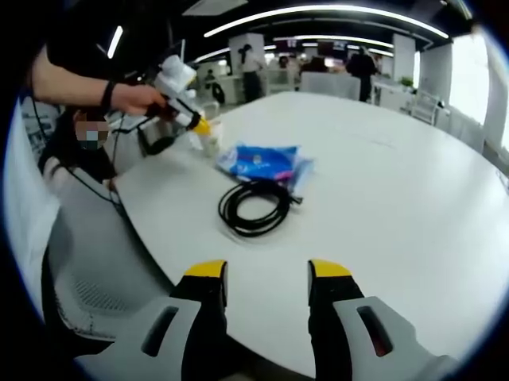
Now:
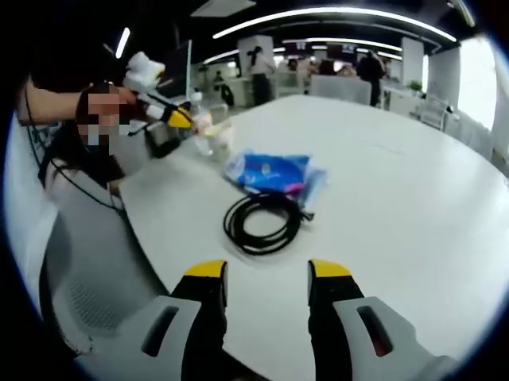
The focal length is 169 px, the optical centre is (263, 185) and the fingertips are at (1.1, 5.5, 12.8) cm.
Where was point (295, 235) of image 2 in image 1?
[284, 217]
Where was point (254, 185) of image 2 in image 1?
[246, 174]
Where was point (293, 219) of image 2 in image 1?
[283, 203]
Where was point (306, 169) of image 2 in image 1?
[294, 158]
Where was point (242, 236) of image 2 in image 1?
[235, 220]
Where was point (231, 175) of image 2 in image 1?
[224, 166]
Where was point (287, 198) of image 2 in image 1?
[277, 185]
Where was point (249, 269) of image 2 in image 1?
[242, 250]
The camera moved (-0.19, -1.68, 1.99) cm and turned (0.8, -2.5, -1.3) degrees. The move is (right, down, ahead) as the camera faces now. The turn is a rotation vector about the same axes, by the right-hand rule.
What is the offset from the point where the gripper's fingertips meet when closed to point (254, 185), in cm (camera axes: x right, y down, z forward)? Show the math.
Same point in image 1: (246, 174)
Lens distortion: small
With the camera's turn undone = (246, 174) rotated by (-0.8, 2.5, 1.3) degrees = (254, 176)
Disparity in y = 176 - 185 = -9 px, too small to triangulate
Depth by eye ≈ 30.4 cm
Right of the camera = (x - centre x) × depth / focal length = (254 - 263) × 30.4 / 169 = -1.6 cm
Down from the camera = (y - centre y) × depth / focal length = (185 - 185) × 30.4 / 169 = 0.0 cm
From the fingertips = (right, down, depth) - fingertips = (-1.6, 0.0, 30.4) - (1.1, 5.5, 12.8) = (-2.7, -5.5, 17.6) cm
Between the fingers? no
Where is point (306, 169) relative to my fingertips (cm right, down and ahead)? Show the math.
Same point in image 1: (294, 158)
Lens distortion: small
With the camera's turn undone = (294, 158) rotated by (-0.8, 2.5, 1.3) degrees = (302, 161)
Disparity in y = 161 - 169 = -8 px, too small to triangulate
Depth by eye ≈ 28.9 cm
Right of the camera ≈ 7.6 cm
Down from the camera ≈ -2.9 cm
From the fingertips = (right, down, depth) - fingertips = (7.6, -2.9, 28.9) - (1.1, 5.5, 12.8) = (6.5, -8.4, 16.1) cm
Between the fingers? no
